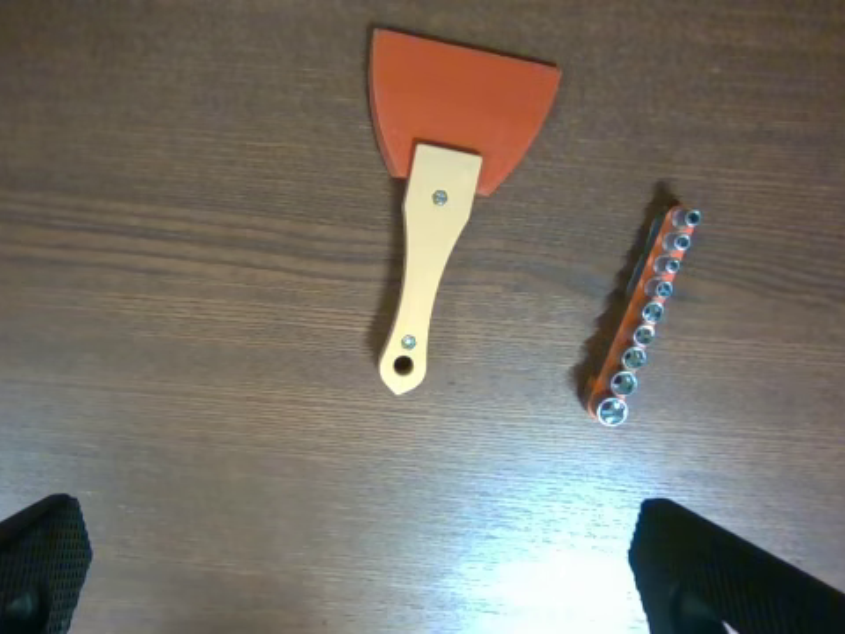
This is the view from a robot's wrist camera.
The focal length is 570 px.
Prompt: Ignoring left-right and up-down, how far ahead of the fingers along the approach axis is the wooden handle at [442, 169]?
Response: 0.222 metres.

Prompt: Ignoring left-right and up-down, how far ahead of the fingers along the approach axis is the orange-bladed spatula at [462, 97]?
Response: 0.240 metres.

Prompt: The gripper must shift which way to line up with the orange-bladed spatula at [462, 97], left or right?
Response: Right.

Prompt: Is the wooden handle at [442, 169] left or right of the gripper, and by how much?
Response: Right by 0.043 metres.

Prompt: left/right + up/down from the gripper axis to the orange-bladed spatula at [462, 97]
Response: Right by 0.054 metres / up by 0.051 metres.

